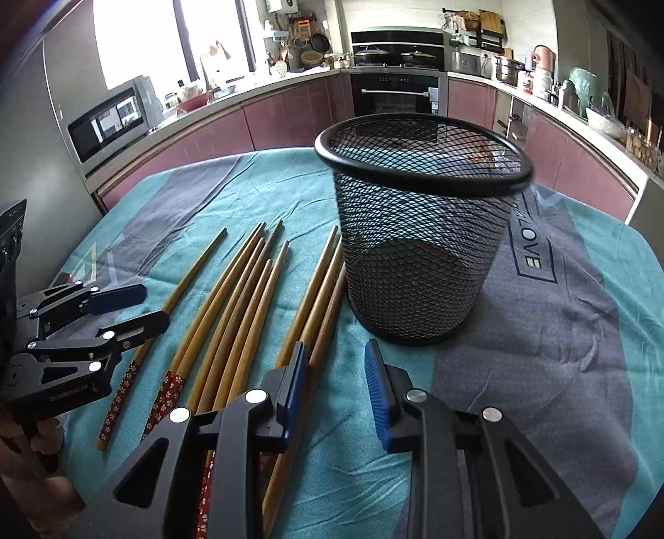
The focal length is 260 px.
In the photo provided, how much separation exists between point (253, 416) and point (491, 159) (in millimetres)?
144

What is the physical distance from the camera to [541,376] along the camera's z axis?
3.96 inches

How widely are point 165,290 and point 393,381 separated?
19.1cm

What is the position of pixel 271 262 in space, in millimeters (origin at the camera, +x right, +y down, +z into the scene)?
(-45, -18, 181)

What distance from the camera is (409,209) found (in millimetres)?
73

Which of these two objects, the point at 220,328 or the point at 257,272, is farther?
the point at 257,272

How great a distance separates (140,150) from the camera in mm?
503

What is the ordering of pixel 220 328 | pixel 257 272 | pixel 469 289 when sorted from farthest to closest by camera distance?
pixel 257 272 > pixel 220 328 > pixel 469 289

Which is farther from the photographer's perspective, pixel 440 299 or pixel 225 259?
pixel 225 259

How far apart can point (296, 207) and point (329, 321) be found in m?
0.131

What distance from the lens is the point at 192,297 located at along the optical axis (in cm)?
17.3

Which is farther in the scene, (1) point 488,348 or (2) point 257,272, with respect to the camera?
(2) point 257,272

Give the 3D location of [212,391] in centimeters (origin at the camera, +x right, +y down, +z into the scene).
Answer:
(-6.8, 5.8, 12.2)

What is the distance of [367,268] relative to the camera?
0.107 metres

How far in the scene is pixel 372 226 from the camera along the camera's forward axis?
87mm

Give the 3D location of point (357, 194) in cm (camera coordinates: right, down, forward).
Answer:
(0.8, -3.1, 8.1)

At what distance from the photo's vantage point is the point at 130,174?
1.633 feet

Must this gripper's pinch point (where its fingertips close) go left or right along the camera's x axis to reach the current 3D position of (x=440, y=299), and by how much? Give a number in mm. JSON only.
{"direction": "right", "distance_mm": 45}

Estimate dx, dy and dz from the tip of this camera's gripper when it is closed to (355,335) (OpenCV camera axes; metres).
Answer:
(0.011, -0.010, 0.008)

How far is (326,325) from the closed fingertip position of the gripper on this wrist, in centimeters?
2.0

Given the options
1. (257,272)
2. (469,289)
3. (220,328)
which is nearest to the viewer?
(469,289)

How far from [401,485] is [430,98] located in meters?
2.310

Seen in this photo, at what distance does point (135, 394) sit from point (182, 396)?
4.5cm

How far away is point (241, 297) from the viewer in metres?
0.160

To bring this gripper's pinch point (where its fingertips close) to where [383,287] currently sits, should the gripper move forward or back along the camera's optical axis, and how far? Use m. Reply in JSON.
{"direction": "back", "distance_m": 0.020}

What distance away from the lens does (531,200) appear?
0.638ft

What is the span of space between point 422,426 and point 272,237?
0.173 meters
